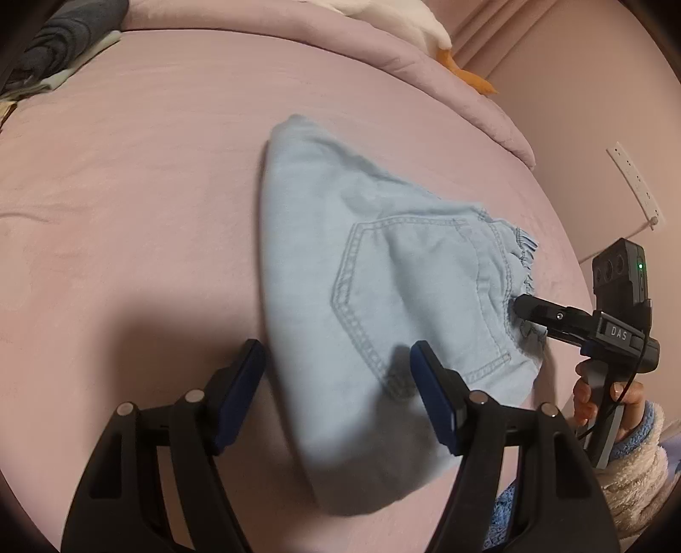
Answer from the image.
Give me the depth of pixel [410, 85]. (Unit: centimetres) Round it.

Approx. 44 centimetres

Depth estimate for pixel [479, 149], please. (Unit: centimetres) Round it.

Approx. 42 centimetres

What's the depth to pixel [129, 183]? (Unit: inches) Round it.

Approx. 4 inches

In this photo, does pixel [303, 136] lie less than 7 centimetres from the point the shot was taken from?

No

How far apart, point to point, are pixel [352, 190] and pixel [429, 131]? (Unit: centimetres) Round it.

Approx. 28 centimetres

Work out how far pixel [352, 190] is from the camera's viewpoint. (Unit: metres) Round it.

Approx. 0.15 metres

